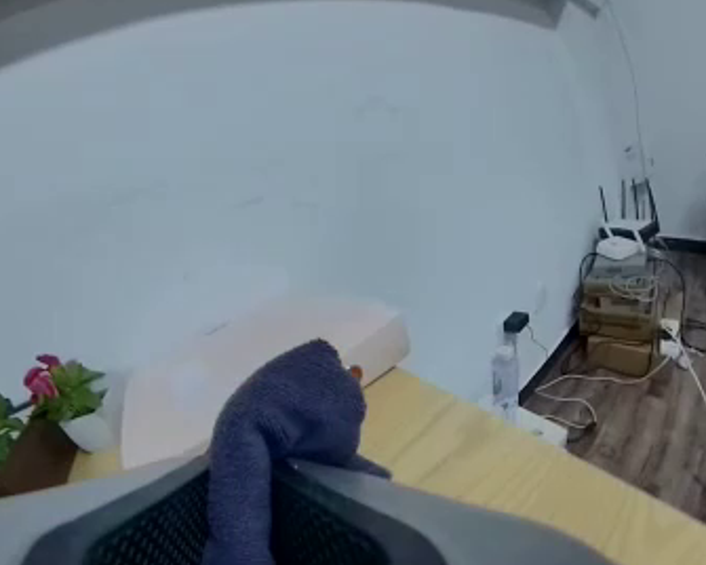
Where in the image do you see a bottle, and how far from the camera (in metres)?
[508, 359], 0.718 metres

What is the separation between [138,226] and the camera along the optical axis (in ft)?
1.265

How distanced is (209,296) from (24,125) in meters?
0.389

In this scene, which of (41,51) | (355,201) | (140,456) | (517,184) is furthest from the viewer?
(517,184)

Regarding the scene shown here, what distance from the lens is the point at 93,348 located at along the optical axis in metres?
0.357

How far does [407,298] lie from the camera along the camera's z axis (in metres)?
0.725

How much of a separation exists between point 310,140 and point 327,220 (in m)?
0.146

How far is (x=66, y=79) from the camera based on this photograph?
295mm

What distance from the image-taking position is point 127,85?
0.353 meters

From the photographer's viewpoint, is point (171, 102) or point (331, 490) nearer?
point (331, 490)

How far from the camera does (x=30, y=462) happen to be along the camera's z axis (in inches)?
7.93

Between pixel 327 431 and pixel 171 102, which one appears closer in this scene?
pixel 327 431

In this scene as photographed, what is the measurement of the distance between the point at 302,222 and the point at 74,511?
0.531 m

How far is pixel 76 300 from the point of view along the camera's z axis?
1.110 ft

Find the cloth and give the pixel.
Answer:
[281,391]

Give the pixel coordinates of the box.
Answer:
[281,346]

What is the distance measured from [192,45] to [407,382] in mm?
578

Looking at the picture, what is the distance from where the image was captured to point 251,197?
0.490 metres

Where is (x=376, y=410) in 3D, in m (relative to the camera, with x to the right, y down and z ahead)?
(0.028, 0.128, 0.318)

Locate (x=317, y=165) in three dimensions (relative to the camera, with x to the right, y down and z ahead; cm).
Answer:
(-5.7, -20.9, 55.7)
